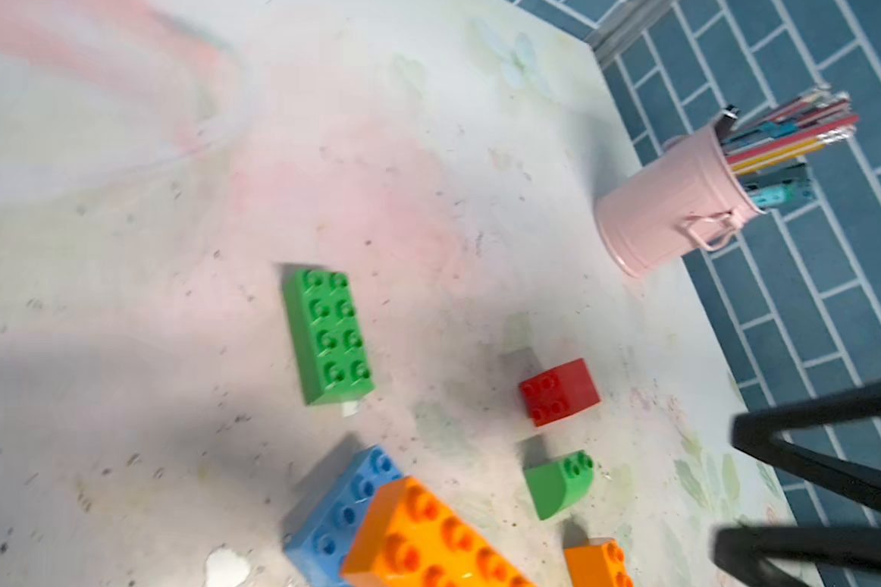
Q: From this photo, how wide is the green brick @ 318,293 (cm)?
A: 3
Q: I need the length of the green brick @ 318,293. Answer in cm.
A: 7
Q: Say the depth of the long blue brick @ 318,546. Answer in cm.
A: 21
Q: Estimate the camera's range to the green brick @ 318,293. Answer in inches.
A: 10
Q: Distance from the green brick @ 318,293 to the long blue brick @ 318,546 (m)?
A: 0.11
